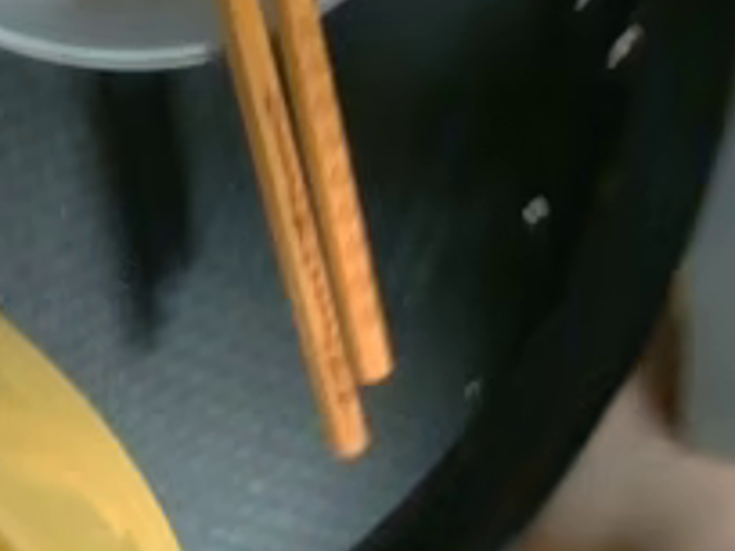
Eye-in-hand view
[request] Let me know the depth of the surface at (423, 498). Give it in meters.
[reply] roughly 0.308 metres
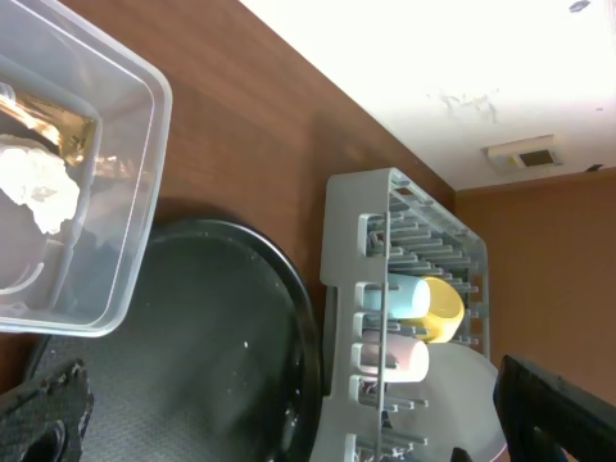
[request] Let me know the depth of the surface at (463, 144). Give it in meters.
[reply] roughly 0.863 metres
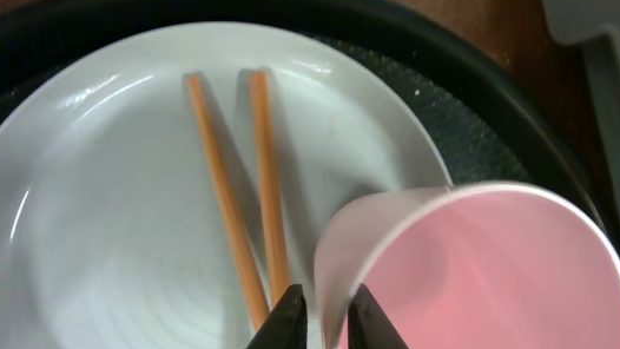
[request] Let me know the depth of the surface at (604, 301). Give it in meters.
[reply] roughly 0.103 metres
